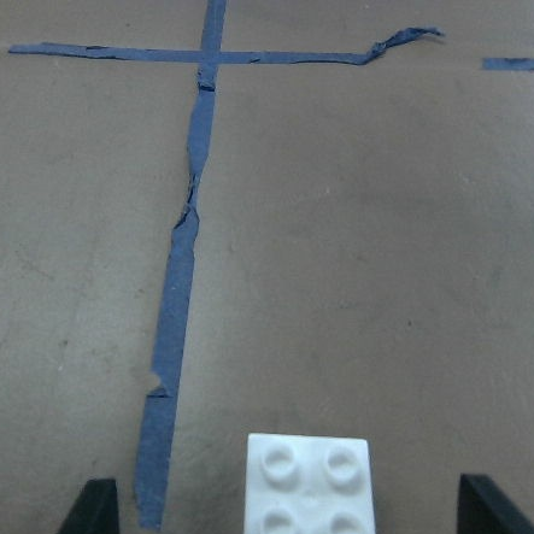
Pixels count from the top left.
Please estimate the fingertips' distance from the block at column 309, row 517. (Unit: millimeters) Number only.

25

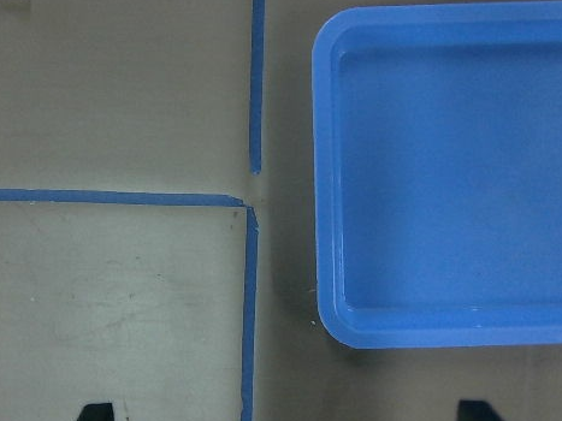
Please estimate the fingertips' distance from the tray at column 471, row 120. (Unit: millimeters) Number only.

365

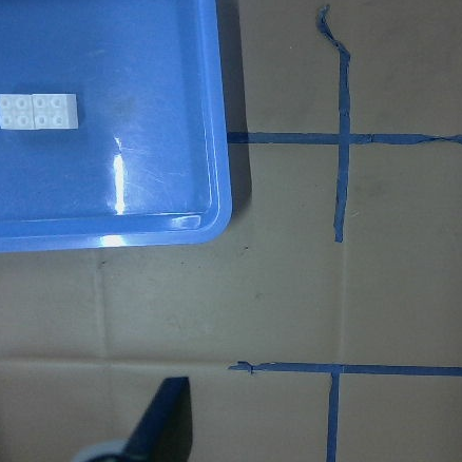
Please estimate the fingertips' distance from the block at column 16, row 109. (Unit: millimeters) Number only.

423

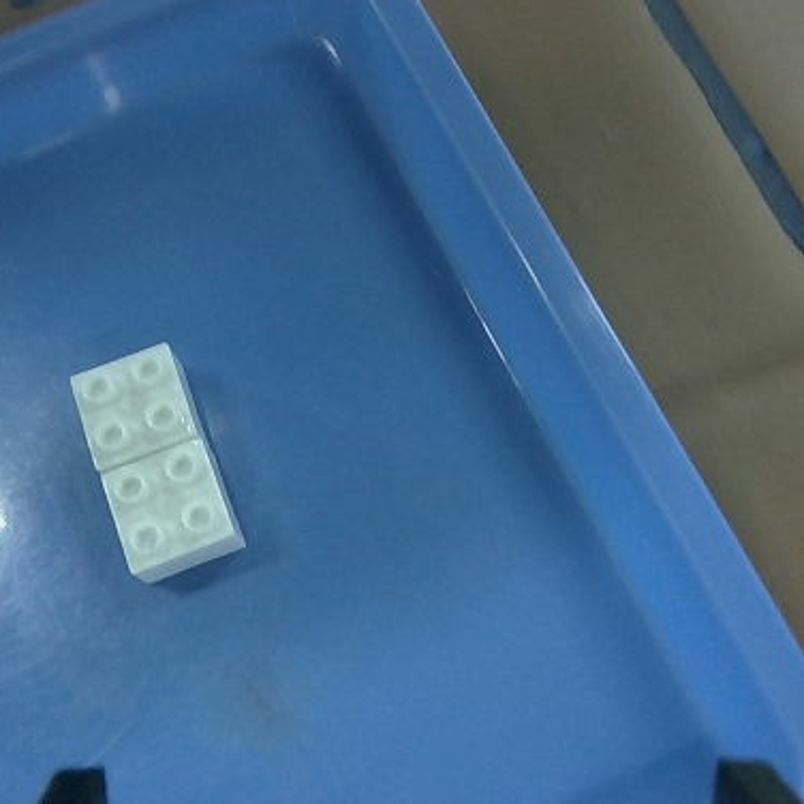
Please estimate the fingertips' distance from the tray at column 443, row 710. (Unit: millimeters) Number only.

122

